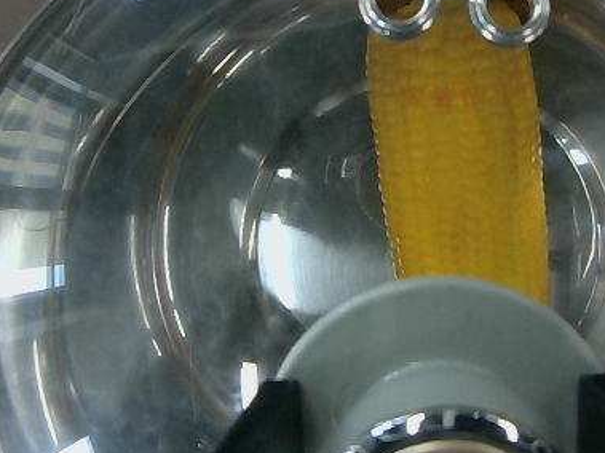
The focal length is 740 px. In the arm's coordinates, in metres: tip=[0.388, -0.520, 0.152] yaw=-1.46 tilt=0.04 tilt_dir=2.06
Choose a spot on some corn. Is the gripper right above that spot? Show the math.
Corn: pixel (452, 96)
Where the gripper would land: (439, 399)
Gap right in the image: about 0.006 m
Gap up in the image: about 0.062 m
Image right, in the arm's axes = (cos(yaw), sin(yaw)) = (cos(-1.46), sin(-1.46)) = (0.111, -0.994)
Image up, in the arm's axes = (-sin(yaw), cos(yaw)) = (0.994, 0.111)
Move = gap right * image right + gap up * image up = 0.006 * (0.111, -0.994) + 0.062 * (0.994, 0.111) = (0.062, 0.001) m
Target = tip + move = (0.388, -0.520) + (0.062, 0.001) = (0.450, -0.519) m
Distance to move = sqrt(0.062^2 + 0.001^2) = 0.062 m
Lined up (within 0.02 m)? 0.062 >= 0.02, so no
